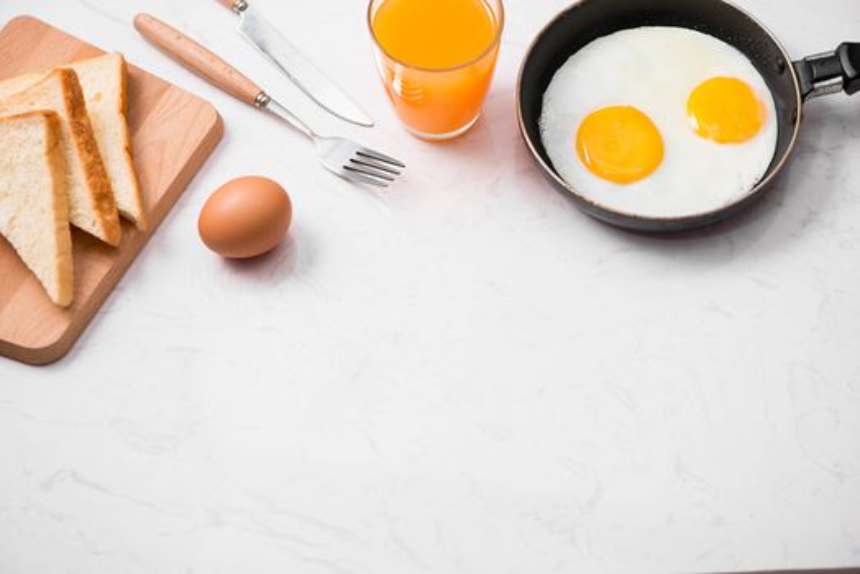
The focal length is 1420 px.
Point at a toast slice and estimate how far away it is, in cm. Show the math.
Pixel: (112, 128)
Edges: (97, 58), (138, 228)
Size in the image = √((138 - 97)² + (228 - 58)²) = 175 px
Physical size ≈ 11.2 cm
Depth = focal length × physical size / size in the image = 1420 × 11.2 / 175 = 90.9 cm
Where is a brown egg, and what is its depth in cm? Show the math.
Pixel: (245, 217)
Edges: (201, 236), (288, 199)
Size in the image = √((288 - 201)² + (236 - 199)²) = 95 px
Physical size ≈ 5.7 cm
Depth = focal length × physical size / size in the image = 1420 × 5.7 / 95 = 85.2 cm
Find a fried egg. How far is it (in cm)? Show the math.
Pixel: (658, 122)
Edges: (542, 115), (777, 130)
Size in the image = √((777 - 542)² + (130 - 115)²) = 235 px
Physical size ≈ 14.7 cm
Depth = focal length × physical size / size in the image = 1420 × 14.7 / 235 = 88.8 cm
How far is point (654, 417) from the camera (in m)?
0.84
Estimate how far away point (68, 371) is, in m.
0.87
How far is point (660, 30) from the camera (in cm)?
92.1
